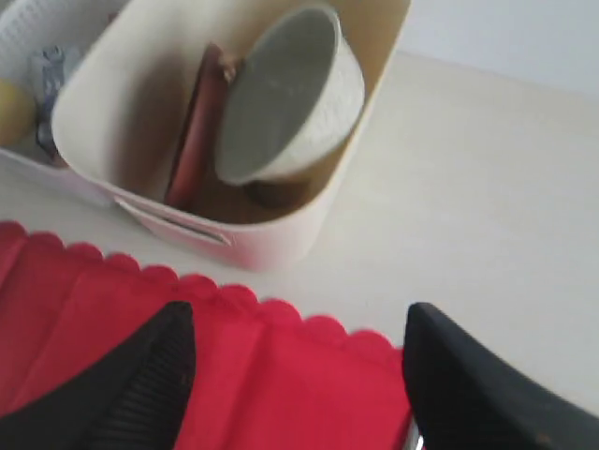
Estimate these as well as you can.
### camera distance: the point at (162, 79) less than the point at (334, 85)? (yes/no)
no

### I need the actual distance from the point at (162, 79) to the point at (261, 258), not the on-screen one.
Taking depth into account, the point at (162, 79) and the point at (261, 258) are 16.4 centimetres apart.

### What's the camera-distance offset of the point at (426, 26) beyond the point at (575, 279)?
The extra depth of the point at (426, 26) over the point at (575, 279) is 6.3 centimetres.

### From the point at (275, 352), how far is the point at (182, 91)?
The Euclidean distance from the point at (275, 352) to the point at (182, 91) measures 22.8 centimetres.

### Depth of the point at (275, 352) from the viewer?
The point at (275, 352) sits 35.1 centimetres from the camera.

